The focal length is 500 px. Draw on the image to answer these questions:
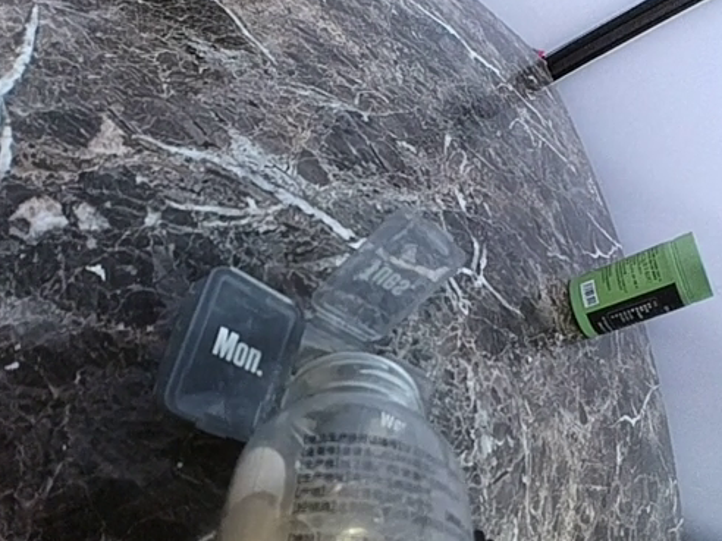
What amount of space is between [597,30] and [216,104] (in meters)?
0.691

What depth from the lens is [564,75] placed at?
700mm

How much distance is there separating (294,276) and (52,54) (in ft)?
0.373

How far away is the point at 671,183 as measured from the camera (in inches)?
23.11

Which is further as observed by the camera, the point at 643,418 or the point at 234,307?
the point at 643,418

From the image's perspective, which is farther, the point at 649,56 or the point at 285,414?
the point at 649,56

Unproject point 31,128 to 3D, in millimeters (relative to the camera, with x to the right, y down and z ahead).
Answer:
(-94, -43, 121)

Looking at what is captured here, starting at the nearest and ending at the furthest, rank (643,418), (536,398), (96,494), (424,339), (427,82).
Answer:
(96,494) < (424,339) < (536,398) < (427,82) < (643,418)

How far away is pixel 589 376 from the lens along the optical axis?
345 mm

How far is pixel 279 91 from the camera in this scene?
0.206 m

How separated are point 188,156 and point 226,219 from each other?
0.083 ft

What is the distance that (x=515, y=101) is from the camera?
454 mm

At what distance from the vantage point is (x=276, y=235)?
17.5 centimetres

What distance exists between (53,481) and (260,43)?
0.630 feet

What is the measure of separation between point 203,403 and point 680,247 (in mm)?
329

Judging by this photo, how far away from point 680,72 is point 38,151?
75.6 centimetres

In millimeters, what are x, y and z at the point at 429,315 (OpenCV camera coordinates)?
(30, 20, 222)

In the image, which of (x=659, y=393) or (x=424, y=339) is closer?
(x=424, y=339)

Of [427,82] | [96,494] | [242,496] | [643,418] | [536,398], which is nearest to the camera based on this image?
[242,496]

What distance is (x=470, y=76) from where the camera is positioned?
386 millimetres

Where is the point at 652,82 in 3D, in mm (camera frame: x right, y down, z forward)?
(418, -272, 609)

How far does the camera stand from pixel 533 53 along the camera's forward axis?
24.79 inches

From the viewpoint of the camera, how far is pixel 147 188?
0.143m
